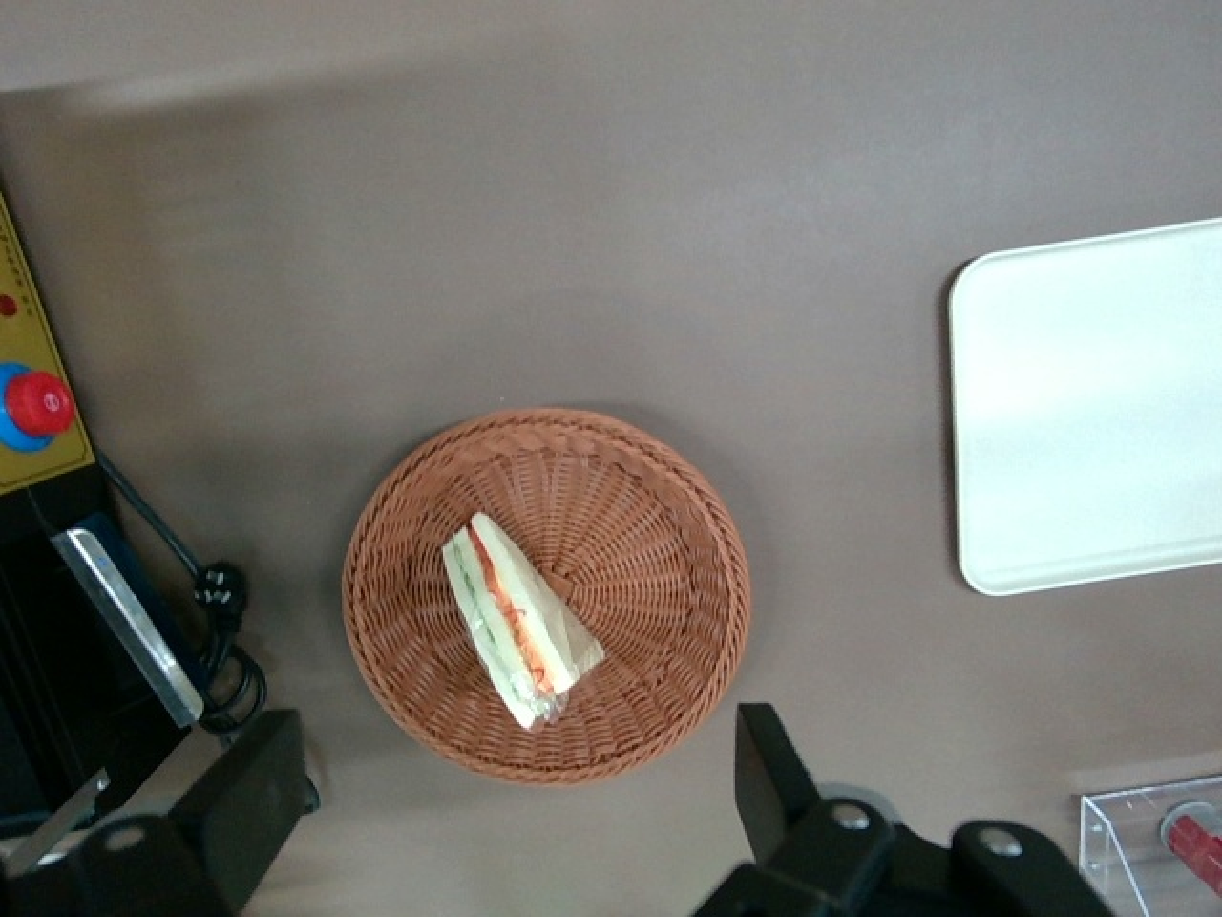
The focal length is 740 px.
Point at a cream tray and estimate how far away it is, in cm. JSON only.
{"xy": [1089, 402], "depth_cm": 55.9}
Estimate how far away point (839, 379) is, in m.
0.554
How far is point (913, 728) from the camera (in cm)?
62.7
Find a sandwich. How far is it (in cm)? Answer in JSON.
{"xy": [516, 623], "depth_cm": 49.4}
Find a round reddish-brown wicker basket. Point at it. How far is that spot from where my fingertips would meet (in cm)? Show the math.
Where the fingertips would meet: at (561, 705), depth ≈ 16.3 cm
Round reddish-brown wicker basket: at (650, 554), depth ≈ 56.7 cm
Forward = object depth - fingertip depth = 56.7 - 16.3 = 40.4 cm
Right of the fingertips ≈ 3.8 cm
Down from the fingertips ≈ 1.4 cm
Straight-line distance = √(forward² + right² + down²) = √(40.4² + 3.8² + 1.4²) = 40.6 cm
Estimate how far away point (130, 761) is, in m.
0.521
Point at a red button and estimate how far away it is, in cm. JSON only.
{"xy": [29, 411], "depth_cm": 46.4}
